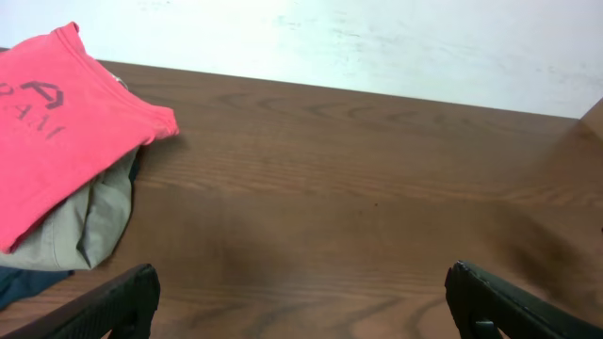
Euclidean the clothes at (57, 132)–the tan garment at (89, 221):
0.112 m
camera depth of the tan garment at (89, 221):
0.372 m
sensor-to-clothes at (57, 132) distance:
0.336 m
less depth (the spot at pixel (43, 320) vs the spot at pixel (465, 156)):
the spot at pixel (43, 320)
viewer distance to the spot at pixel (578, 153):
0.796 m
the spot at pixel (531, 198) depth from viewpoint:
0.638 m
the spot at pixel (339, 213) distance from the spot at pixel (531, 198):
0.440 m
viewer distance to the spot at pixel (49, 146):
0.329 m
